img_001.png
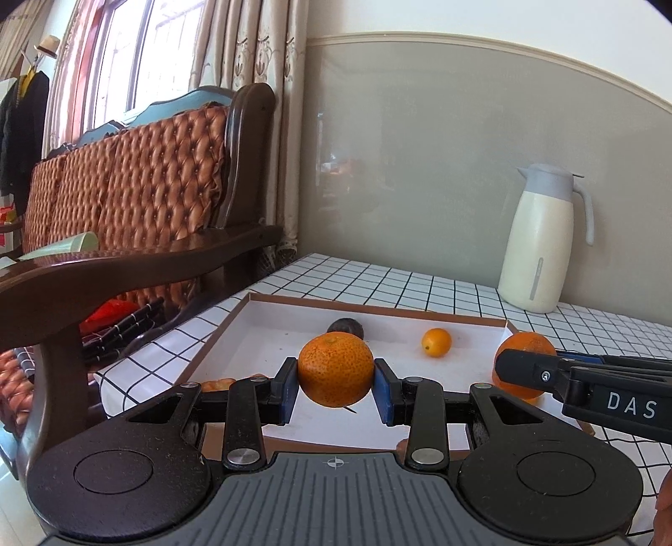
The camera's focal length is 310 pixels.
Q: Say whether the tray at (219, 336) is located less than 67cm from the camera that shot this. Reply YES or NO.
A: YES
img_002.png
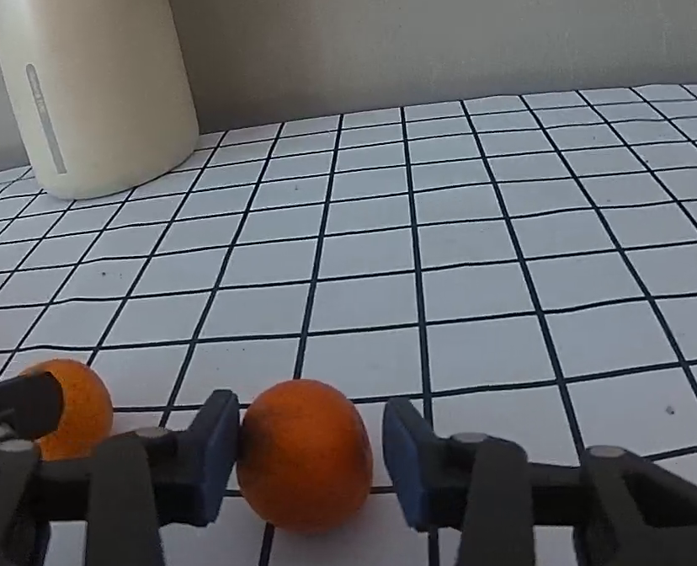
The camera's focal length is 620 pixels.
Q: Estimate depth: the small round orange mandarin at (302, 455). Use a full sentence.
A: The small round orange mandarin at (302, 455) has a depth from the camera of 12.9cm.
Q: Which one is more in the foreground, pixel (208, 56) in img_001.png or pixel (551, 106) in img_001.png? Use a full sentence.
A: Of pixel (208, 56) in img_001.png and pixel (551, 106) in img_001.png, the shallower in depth is pixel (551, 106) in img_001.png.
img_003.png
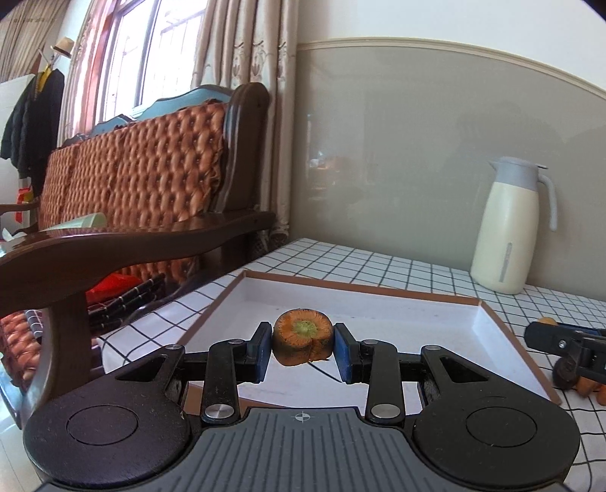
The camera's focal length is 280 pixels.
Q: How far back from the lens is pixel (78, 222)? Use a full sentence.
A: Pixel (78, 222) is at a depth of 70.6cm.
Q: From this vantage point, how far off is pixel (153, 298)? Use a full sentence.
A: The distance between the lens and pixel (153, 298) is 57.3cm.
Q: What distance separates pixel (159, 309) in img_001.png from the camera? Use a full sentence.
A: Pixel (159, 309) in img_001.png lies at roughly 59.8cm from the camera.
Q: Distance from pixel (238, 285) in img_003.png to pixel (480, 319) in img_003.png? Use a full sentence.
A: In the real scene, pixel (480, 319) in img_003.png and pixel (238, 285) in img_003.png are separated by 32.2cm, point to point.
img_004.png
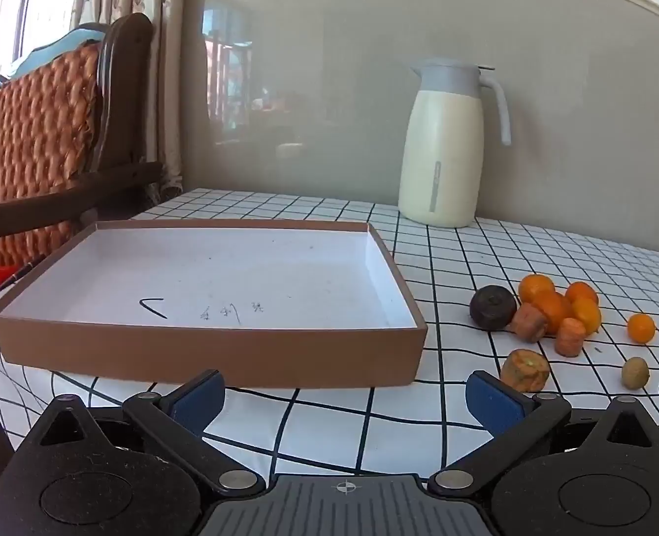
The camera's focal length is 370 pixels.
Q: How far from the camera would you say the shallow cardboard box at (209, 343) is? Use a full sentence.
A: The shallow cardboard box at (209, 343) appears at a camera distance of 20.8cm.
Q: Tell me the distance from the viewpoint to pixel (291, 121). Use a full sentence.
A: The camera is separated from pixel (291, 121) by 68.5cm.
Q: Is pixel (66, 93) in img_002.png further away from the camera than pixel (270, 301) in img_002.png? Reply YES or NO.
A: YES
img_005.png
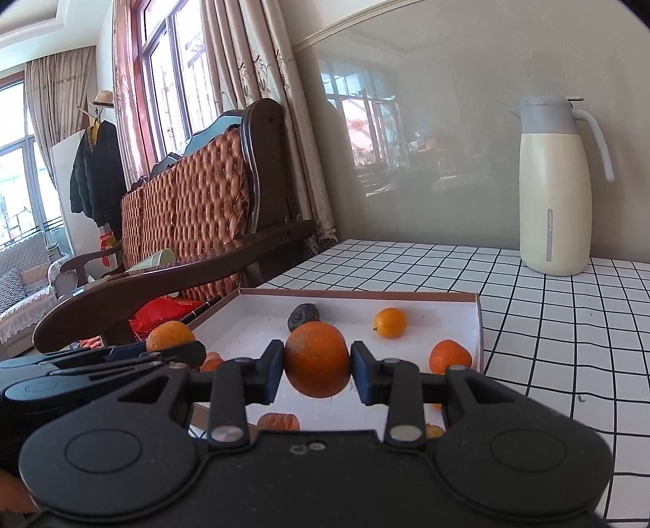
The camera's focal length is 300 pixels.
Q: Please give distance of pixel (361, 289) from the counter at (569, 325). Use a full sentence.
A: The distance separating pixel (361, 289) and the counter at (569, 325) is roughly 31.3cm.
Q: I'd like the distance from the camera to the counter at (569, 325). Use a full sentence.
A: Along the camera's viewing axis, the counter at (569, 325) is 25.9cm out.
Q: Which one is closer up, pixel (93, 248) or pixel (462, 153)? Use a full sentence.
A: The nearer to the camera, of pixel (93, 248) and pixel (462, 153), is pixel (462, 153).
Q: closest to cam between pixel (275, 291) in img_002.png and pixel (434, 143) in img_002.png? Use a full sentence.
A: From the camera's viewpoint, the closer of pixel (275, 291) in img_002.png and pixel (434, 143) in img_002.png is pixel (275, 291) in img_002.png.
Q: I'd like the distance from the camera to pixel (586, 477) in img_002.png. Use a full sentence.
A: Seen from the camera, pixel (586, 477) in img_002.png lies at a depth of 8.5cm.
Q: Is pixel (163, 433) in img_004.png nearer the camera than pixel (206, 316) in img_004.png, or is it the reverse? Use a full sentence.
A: Of the two, pixel (163, 433) in img_004.png and pixel (206, 316) in img_004.png, the one nearest the camera is pixel (163, 433) in img_004.png.
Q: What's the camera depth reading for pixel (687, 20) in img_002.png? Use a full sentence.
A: The estimated depth of pixel (687, 20) in img_002.png from the camera is 44.1cm.
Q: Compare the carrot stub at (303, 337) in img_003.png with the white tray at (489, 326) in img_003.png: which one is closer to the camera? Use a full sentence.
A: Between the carrot stub at (303, 337) in img_003.png and the white tray at (489, 326) in img_003.png, the one more in the foreground is the carrot stub.
